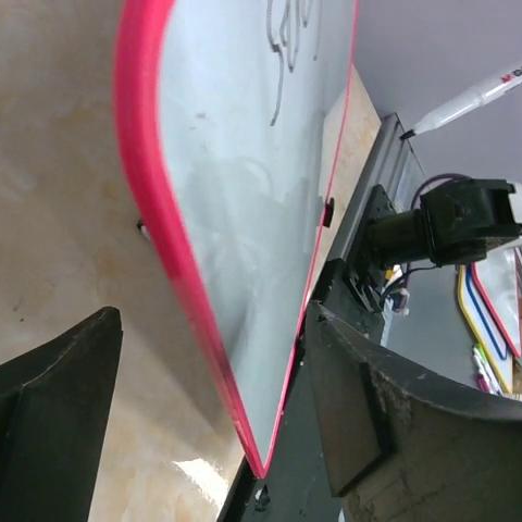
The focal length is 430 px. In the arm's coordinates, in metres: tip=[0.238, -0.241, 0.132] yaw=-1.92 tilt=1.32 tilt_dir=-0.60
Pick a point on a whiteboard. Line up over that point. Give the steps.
Whiteboard: pixel (232, 185)
Where the gripper would land: (210, 316)
Gap right in the picture ≈ -0.031 m, ignoring height (the point only appears right of the landing spot because of the viewpoint)
Gap up in the picture ≈ 0.024 m
Picture right, in the arm's axes = (cos(yaw), sin(yaw)) = (cos(-1.92), sin(-1.92)) = (-0.342, -0.940)
Picture up, in the arm's axes = (-sin(yaw), cos(yaw)) = (0.940, -0.342)
Move = gap right × picture right + gap up × picture up = -0.031 × (-0.342, -0.940) + 0.024 × (0.940, -0.342) = (0.033, 0.021) m
Goal = tip + move = (0.238, -0.241) + (0.033, 0.021) = (0.271, -0.220) m
Length of the move = √(0.033² + 0.021²) = 0.039 m
Lined up before the move (within 0.02 m)? 0.039 ≥ 0.02, so no
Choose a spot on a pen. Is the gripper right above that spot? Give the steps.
Pen: pixel (491, 89)
Where the gripper would land: (210, 316)
Gap right in the picture ≈ 0.089 m
Gap up in the picture ≈ 0.101 m
Picture right, in the arm's axes = (cos(yaw), sin(yaw)) = (cos(-1.92), sin(-1.92)) = (-0.342, -0.940)
Picture up, in the arm's axes = (-sin(yaw), cos(yaw)) = (0.940, -0.342)
Move = gap right × picture right + gap up × picture up = 0.089 × (-0.342, -0.940) + 0.101 × (0.940, -0.342) = (0.065, -0.118) m
Goal = tip + move = (0.238, -0.241) + (0.065, -0.118) = (0.303, -0.359) m
Length of the move = √(0.065² + (-0.118)²) = 0.135 m
Lined up (within 0.02 m)? 0.135 ≥ 0.02, so no
